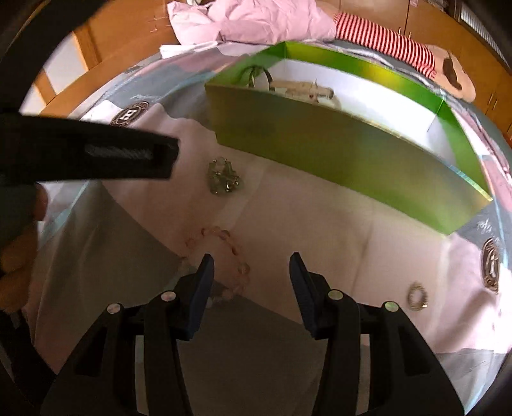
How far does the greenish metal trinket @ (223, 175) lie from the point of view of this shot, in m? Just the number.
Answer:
0.162
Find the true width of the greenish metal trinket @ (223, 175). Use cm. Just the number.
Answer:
2.5
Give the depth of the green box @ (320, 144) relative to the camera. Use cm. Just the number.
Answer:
13.8
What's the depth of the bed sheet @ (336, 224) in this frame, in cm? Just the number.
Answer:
14.5
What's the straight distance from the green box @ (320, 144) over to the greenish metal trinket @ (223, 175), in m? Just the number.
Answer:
0.082
